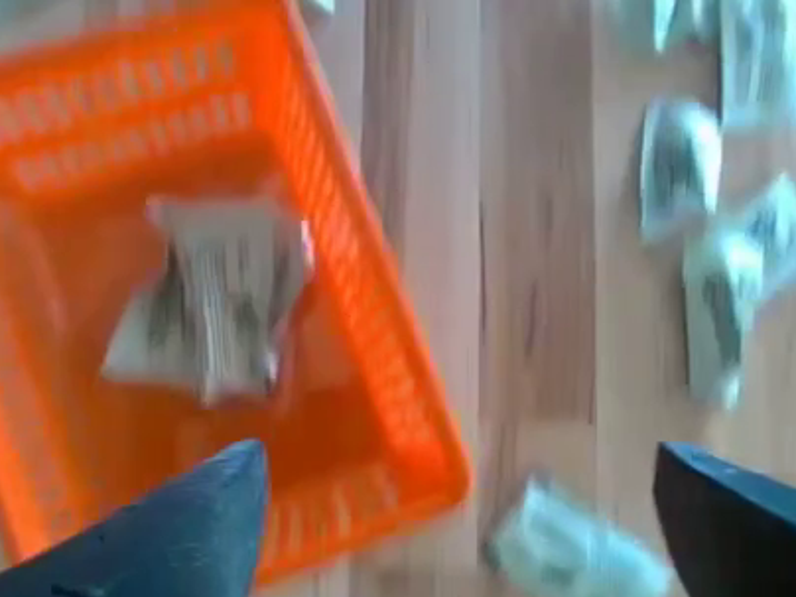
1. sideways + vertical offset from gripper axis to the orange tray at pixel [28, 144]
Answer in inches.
The gripper should go 4.9 in to the left and 1.9 in up.
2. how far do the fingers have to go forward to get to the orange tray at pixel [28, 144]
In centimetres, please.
Still 10.6 cm.
